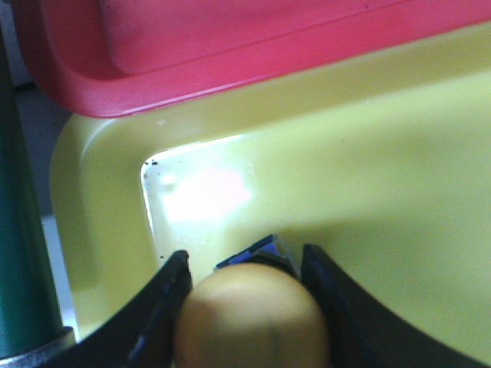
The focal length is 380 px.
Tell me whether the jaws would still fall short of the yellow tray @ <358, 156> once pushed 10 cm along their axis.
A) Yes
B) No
B)
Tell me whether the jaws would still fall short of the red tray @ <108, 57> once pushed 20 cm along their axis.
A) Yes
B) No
B)
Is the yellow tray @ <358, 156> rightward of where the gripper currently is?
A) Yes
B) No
A)
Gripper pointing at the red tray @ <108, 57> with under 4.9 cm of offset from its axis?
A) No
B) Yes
A)
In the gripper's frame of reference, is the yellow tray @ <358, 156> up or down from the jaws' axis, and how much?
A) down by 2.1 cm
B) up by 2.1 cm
B)
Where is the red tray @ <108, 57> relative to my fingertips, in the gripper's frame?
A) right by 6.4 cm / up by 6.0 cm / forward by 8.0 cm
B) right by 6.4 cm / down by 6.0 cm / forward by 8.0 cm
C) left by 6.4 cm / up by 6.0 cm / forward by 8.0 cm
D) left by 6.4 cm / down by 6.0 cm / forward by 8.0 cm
C)
